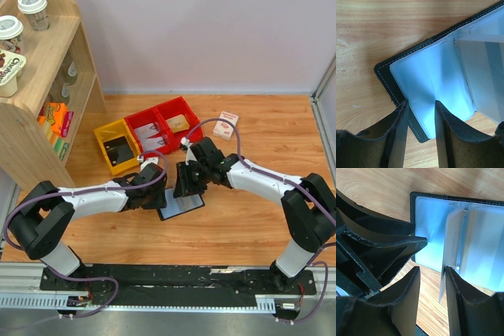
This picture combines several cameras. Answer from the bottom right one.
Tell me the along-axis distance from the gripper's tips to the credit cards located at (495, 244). 2.7 cm
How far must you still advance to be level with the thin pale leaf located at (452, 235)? 2.9 cm
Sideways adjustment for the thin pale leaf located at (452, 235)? right: 2.7 cm
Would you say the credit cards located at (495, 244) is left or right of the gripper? right
